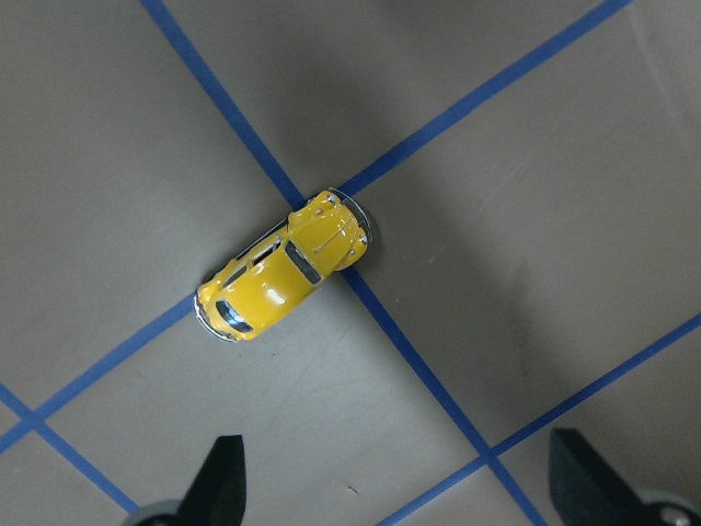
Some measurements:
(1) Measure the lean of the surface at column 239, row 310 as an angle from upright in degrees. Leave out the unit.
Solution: 67
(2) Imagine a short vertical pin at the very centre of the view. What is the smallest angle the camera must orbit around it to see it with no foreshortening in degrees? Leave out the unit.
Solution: 74
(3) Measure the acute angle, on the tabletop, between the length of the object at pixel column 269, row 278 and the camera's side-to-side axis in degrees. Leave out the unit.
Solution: 34
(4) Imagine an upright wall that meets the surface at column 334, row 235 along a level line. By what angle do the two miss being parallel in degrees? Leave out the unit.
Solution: 68
